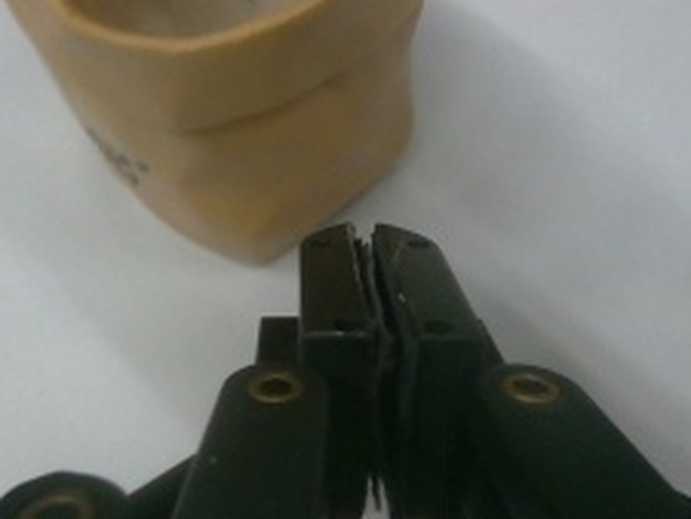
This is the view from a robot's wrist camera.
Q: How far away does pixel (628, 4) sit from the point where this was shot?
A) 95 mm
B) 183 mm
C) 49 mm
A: B
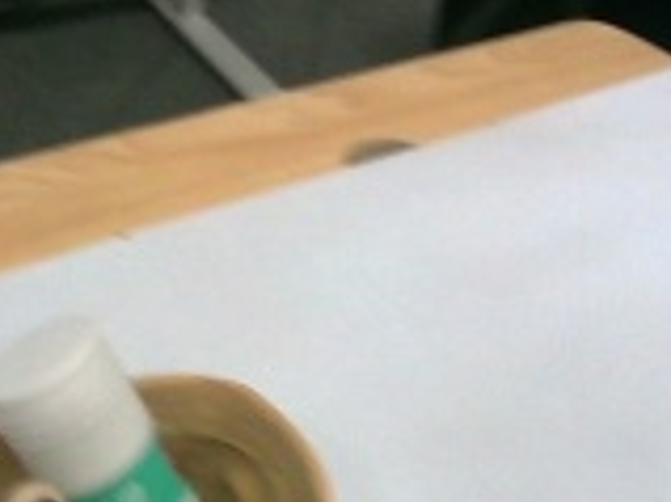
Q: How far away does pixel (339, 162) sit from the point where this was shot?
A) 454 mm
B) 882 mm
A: A
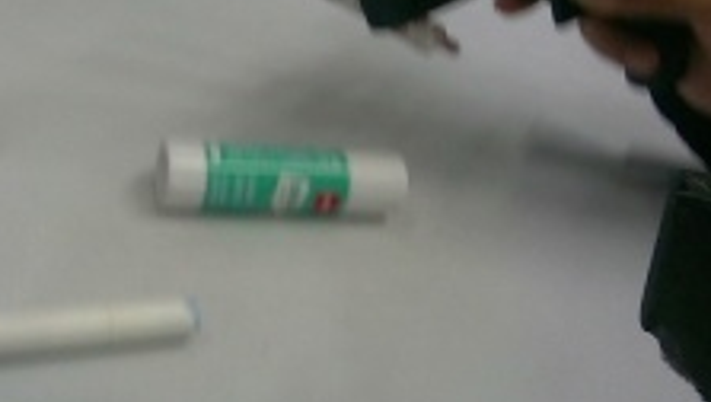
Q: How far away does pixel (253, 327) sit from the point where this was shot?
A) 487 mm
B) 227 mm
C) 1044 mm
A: B
